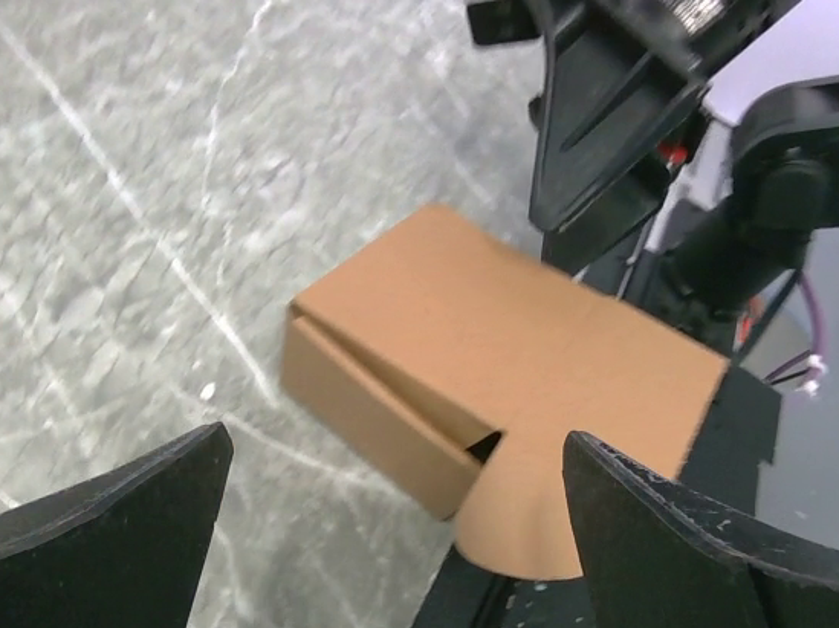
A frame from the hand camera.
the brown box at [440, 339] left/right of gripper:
right
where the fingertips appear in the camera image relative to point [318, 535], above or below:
above
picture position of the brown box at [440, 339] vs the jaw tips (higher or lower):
higher
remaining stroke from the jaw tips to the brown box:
8.3 cm
